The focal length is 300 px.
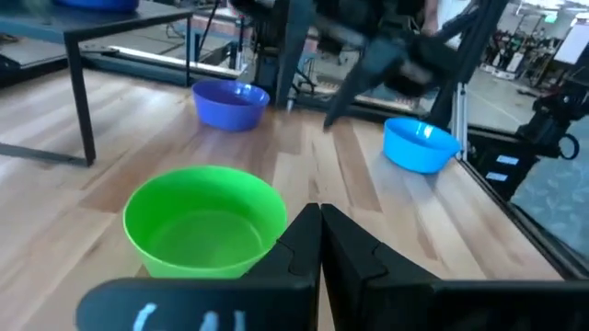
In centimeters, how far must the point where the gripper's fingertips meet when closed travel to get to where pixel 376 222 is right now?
23.9

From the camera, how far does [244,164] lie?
15.03 inches

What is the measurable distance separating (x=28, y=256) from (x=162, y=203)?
9.7cm

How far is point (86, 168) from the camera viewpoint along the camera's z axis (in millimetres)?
313

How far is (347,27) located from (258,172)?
0.204 meters

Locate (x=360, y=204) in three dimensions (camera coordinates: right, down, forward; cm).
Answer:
(7.6, 4.3, 35.6)

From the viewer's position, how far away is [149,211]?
23.6 centimetres

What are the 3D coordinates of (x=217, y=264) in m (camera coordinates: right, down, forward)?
(-0.063, 0.076, 0.235)

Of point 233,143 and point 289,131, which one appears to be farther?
point 289,131

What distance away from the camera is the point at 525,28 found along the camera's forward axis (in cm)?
379.1

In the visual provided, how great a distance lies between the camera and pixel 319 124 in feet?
1.794

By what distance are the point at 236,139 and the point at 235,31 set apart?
127.7cm

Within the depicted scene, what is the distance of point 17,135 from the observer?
33.9 cm

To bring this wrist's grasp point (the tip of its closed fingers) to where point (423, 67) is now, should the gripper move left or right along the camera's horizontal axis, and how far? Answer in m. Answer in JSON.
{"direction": "right", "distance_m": 0.089}

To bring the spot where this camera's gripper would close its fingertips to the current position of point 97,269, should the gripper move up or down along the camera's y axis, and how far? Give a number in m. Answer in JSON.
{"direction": "down", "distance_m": 0.056}

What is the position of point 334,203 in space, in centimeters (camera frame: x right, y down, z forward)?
(4.4, 4.1, 34.6)

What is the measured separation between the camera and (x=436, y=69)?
0.744ft

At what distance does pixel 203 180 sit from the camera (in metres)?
0.270

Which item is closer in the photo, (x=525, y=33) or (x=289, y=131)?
(x=289, y=131)

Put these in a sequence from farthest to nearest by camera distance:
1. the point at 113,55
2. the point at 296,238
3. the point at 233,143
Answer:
1. the point at 113,55
2. the point at 233,143
3. the point at 296,238

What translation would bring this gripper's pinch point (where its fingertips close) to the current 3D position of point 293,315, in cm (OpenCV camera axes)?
(-1.1, -0.1, -7.4)

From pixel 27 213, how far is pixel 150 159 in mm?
126

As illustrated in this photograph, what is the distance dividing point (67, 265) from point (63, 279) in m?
0.012

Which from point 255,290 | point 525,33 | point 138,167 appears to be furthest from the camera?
point 525,33

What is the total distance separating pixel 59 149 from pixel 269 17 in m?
0.285

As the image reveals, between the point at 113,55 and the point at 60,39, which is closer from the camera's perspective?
the point at 60,39

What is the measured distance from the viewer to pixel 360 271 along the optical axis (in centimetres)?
6.2
